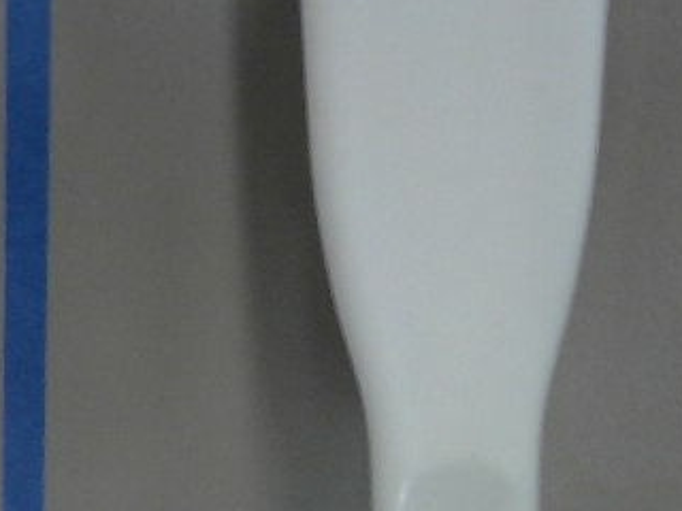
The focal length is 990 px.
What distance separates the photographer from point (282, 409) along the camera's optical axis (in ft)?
0.79

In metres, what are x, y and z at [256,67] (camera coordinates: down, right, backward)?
(-0.043, -0.019, -0.226)

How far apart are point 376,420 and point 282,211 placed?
0.295ft

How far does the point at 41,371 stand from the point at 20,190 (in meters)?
0.04

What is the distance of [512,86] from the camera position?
0.14 meters

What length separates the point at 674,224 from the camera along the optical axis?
23.0 cm

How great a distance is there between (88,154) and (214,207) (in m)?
0.03

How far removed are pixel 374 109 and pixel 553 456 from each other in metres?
0.13

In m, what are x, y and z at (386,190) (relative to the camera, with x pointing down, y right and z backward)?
(-0.010, 0.007, -0.145)

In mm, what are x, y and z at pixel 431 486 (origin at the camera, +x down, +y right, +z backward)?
(35, 14, -148)

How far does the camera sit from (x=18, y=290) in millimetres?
235

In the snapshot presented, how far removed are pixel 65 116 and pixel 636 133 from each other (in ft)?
0.43

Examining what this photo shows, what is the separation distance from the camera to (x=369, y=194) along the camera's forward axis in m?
0.15

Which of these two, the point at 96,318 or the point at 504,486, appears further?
the point at 96,318

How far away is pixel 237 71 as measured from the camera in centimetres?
22.6

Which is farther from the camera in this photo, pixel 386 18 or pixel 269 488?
pixel 269 488

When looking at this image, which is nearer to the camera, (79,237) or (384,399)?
(384,399)

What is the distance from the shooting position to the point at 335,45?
5.72 inches

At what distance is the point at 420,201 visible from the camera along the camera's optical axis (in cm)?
14.5

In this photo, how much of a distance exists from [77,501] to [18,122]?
9.3cm

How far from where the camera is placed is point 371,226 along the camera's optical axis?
0.15 meters
